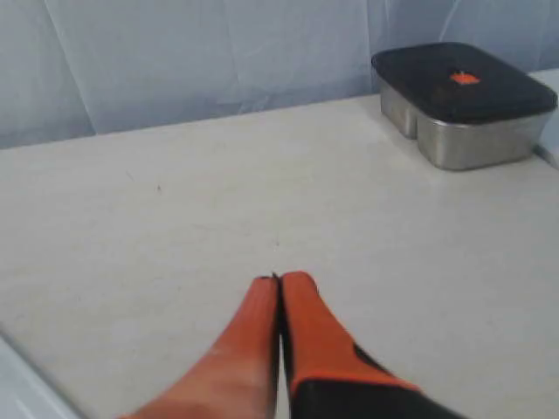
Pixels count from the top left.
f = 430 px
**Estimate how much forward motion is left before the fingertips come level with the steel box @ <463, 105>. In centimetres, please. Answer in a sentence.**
The axial distance from the jaws to the steel box @ <463, 105> is 38.8 centimetres.

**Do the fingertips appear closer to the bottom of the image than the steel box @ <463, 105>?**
Yes.

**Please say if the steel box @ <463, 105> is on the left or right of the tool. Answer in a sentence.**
Horizontally, the steel box @ <463, 105> is offset from the gripper to the right.

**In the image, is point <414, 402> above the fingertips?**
No.

